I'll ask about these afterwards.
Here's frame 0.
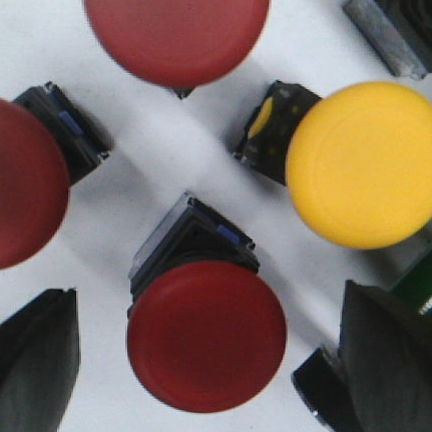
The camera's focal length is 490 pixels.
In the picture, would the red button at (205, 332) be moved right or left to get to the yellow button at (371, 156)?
right
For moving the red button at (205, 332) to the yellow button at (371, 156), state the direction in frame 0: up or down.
up
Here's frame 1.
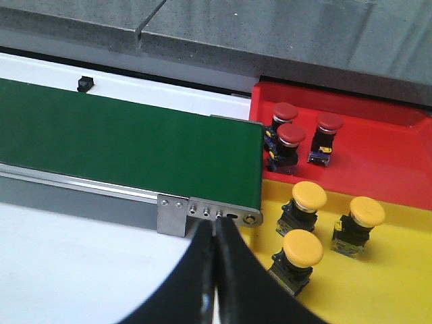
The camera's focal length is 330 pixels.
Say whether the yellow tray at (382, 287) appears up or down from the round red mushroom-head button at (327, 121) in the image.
down
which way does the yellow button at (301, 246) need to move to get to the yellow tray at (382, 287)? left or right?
right
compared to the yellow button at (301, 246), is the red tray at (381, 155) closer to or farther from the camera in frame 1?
farther
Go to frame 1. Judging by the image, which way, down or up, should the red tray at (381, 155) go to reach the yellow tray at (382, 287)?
down
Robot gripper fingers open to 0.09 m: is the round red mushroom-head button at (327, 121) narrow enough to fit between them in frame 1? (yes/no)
yes
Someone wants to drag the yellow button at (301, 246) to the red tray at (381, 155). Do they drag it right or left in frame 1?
right
